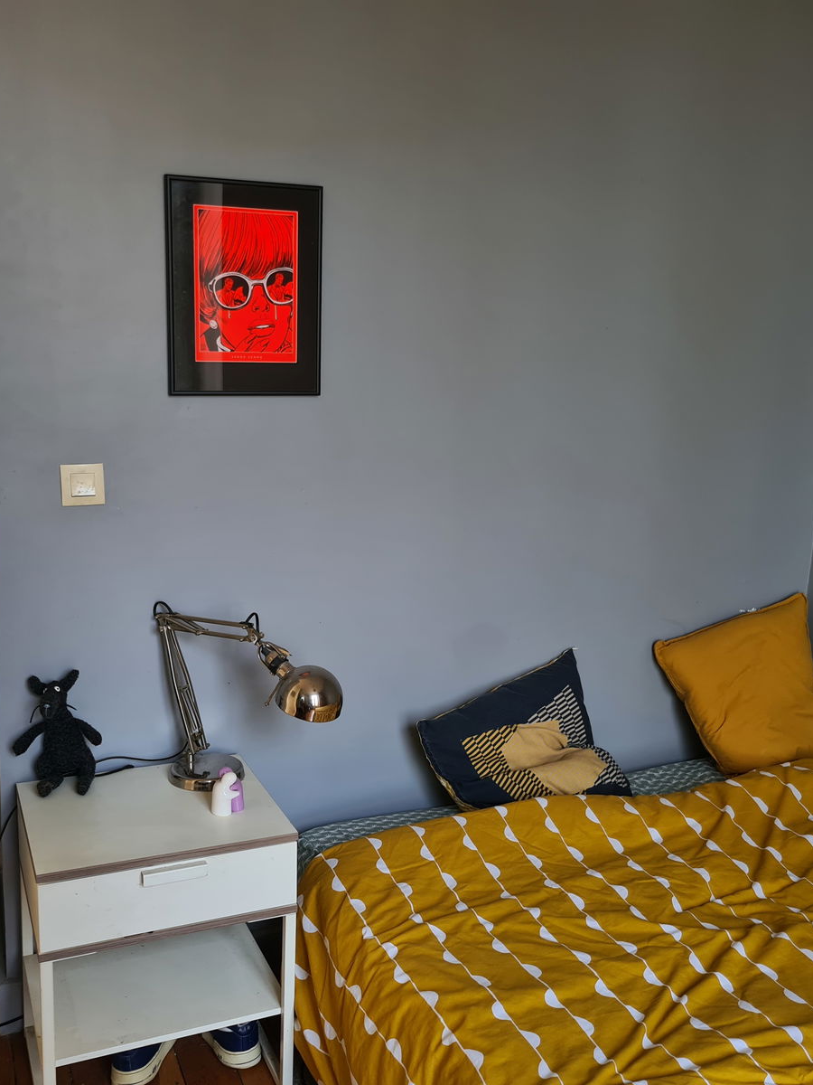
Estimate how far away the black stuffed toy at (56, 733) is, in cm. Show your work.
Endpoints: (77, 670), (77, 794)
Physical span ≈ 24.1 cm
Span in pixels = 794 - 670 = 124 px
Focal length ≈ 1080 px
Distance = focal length × physical span / span in pixels = 1080 × 24.1 / 124 = 209.9 cm
